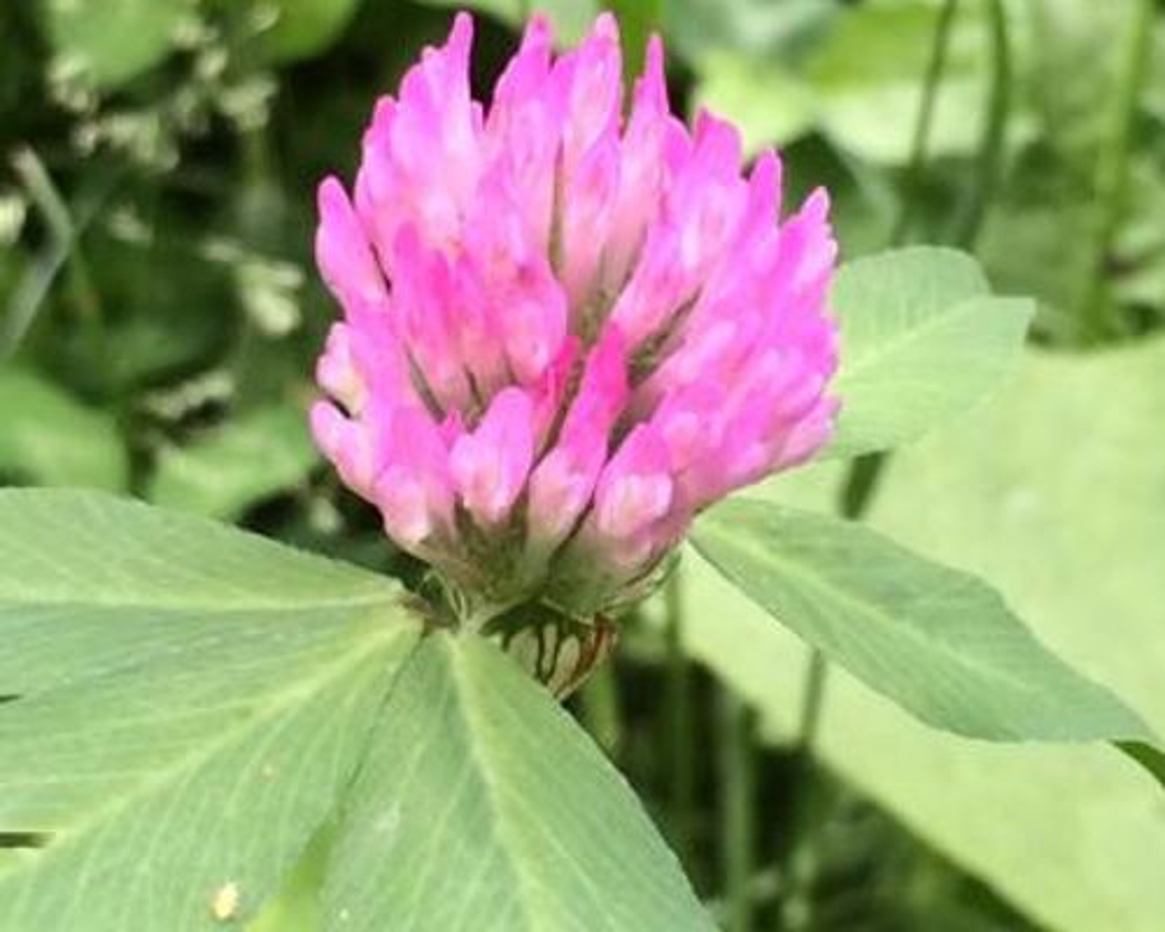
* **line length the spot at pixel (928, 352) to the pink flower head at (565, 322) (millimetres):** 39
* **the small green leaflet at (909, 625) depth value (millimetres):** 211
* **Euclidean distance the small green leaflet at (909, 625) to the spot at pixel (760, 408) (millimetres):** 18
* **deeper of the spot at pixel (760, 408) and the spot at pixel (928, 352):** spot at pixel (928, 352)
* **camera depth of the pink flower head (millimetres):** 197
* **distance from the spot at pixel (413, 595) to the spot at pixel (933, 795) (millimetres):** 111
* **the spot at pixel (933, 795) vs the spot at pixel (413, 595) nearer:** spot at pixel (413, 595)
